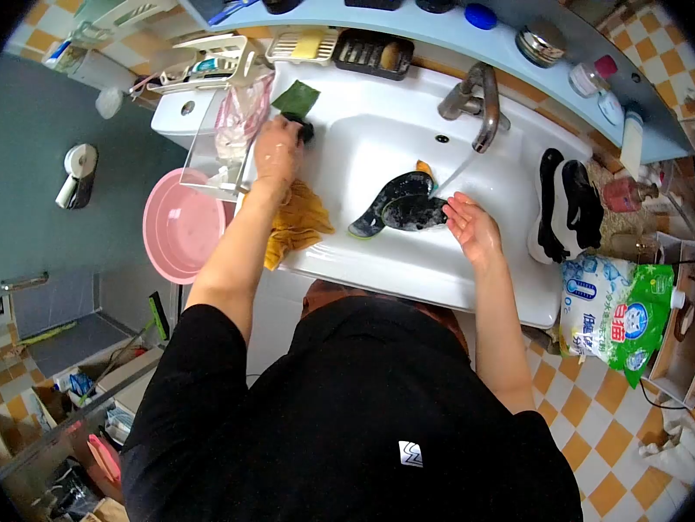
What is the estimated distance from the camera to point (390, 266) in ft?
1.869

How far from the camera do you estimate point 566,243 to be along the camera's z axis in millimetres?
386

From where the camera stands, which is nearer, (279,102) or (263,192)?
(263,192)

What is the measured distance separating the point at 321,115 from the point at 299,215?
23.6cm

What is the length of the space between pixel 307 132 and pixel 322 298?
36.0cm

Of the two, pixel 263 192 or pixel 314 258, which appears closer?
pixel 263 192

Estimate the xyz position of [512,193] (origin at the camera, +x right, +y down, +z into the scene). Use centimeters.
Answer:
(39.8, -16.6, 54.4)

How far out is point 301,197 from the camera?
520 millimetres

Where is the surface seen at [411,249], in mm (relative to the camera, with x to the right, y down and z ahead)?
(149, -28, 608)

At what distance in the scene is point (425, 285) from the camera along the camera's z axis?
55.5 cm

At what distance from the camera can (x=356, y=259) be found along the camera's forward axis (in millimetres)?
568

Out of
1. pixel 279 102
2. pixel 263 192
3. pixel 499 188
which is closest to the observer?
pixel 263 192

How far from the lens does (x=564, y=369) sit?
0.891m

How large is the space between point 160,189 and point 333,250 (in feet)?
2.473

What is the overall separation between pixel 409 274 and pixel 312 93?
0.463 metres

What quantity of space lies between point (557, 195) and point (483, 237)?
0.249m

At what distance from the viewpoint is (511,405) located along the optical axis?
0.263 metres

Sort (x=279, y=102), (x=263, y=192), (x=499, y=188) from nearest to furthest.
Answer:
(x=263, y=192)
(x=279, y=102)
(x=499, y=188)

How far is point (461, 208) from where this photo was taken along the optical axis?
0.476 metres

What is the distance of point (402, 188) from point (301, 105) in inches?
12.46

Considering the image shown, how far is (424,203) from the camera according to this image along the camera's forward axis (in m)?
0.642

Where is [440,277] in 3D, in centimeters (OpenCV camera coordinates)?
(20.7, 3.7, 56.7)
